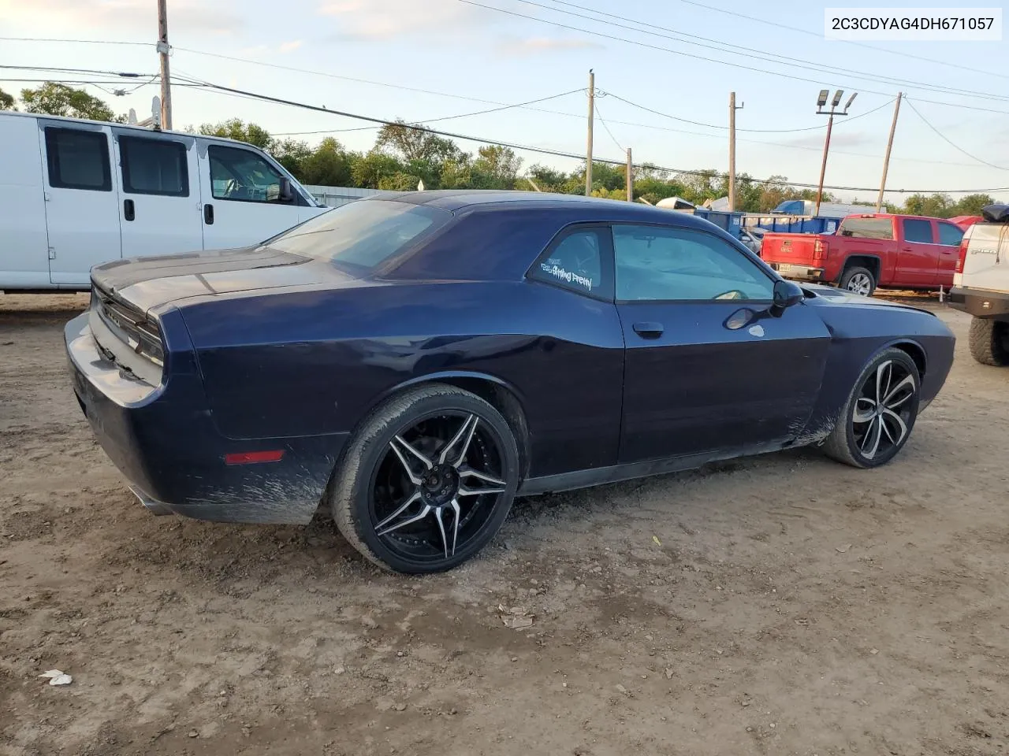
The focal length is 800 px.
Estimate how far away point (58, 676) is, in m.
2.346
